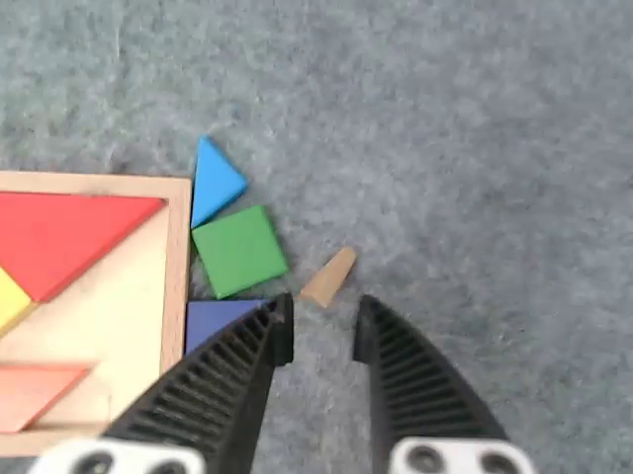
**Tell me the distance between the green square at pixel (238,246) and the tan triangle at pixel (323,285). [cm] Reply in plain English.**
Going straight from the green square at pixel (238,246) to the tan triangle at pixel (323,285) covers 4.6 centimetres.

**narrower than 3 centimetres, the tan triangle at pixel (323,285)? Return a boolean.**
true

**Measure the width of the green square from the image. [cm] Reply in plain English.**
The physical width of the green square comes out to 3.5 centimetres.

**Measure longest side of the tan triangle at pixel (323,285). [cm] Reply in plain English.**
A ruler laid along the tan triangle at pixel (323,285) would read about 3.2 centimetres.

